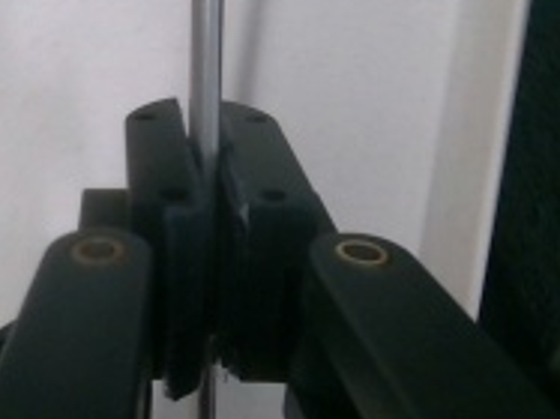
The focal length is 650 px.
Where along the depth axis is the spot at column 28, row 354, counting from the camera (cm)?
6 centimetres

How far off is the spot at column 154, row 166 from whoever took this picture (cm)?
10 centimetres

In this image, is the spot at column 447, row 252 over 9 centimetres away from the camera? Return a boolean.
True

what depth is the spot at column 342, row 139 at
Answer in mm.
160 millimetres

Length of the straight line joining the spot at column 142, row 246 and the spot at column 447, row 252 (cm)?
10 centimetres

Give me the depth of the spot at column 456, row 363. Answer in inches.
3 inches

